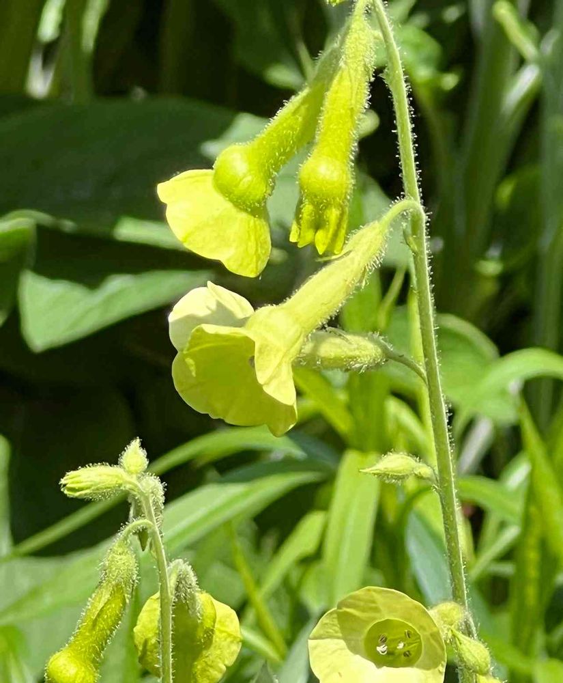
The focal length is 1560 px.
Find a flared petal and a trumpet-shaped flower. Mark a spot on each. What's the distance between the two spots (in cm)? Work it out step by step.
Flared petal: at (215, 223), depth ≈ 18.3 cm
Trumpet-shaped flower: at (267, 339), depth ≈ 17.7 cm
Offset across the image ≈ 1.5 cm
Depth offset = 18.3 - 17.7 = 0.6 cm
Straight-line distance = sqrt(offset across the image^2 + depth offset^2) = sqrt(1.5^2 + 0.6^2) = 1.6 cm
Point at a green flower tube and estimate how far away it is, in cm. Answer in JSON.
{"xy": [243, 184], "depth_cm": 18.6}
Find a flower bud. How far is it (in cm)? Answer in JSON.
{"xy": [341, 351], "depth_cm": 18.7}
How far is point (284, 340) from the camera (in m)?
0.180
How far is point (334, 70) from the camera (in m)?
0.190
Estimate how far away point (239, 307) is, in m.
0.193
